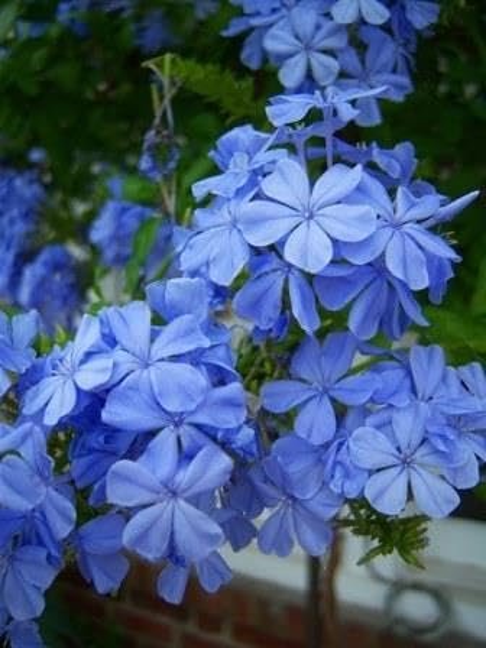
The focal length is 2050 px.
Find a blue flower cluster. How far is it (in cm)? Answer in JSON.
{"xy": [320, 223], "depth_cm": 43.1}
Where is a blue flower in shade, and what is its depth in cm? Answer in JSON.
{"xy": [181, 421], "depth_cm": 41.7}
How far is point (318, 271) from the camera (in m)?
0.427
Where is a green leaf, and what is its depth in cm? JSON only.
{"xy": [210, 84], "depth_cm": 55.3}
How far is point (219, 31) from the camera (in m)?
0.610
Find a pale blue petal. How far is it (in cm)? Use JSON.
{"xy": [372, 449], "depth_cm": 43.2}
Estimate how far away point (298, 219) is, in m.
0.433
